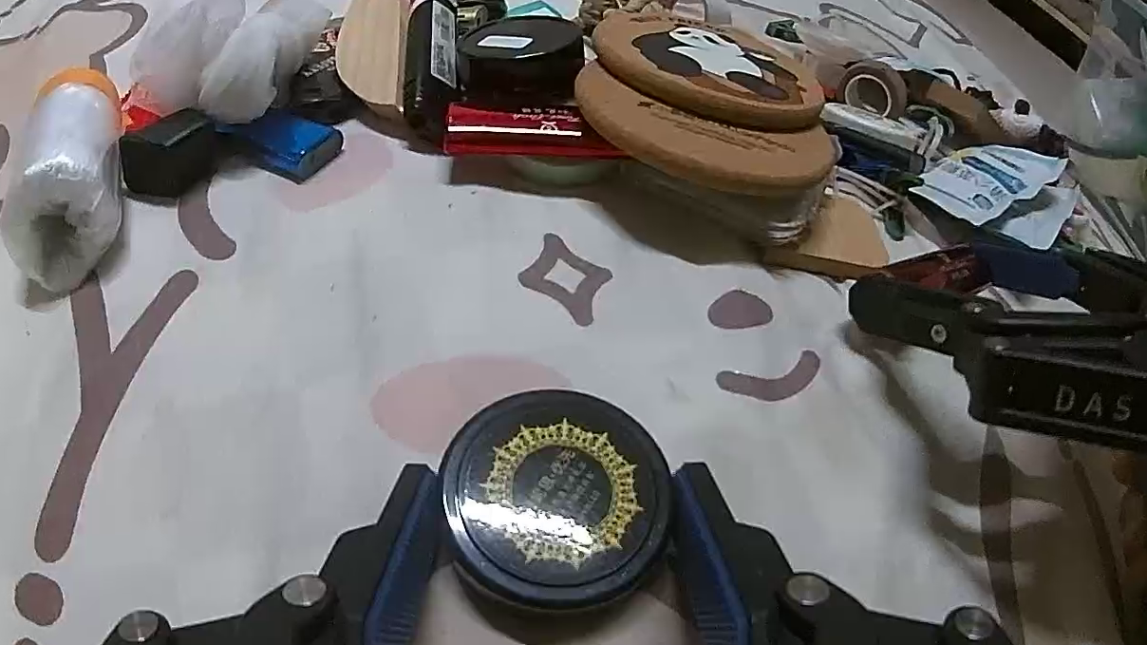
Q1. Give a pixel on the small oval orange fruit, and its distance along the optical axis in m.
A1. I'd need a view that shows the small oval orange fruit, and this one doesn't.

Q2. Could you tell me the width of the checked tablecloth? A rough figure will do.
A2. The camera can't see the checked tablecloth from here.

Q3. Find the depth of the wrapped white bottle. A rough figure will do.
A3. 0.12 metres

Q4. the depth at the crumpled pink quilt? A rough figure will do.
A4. I don't see a crumpled pink quilt.

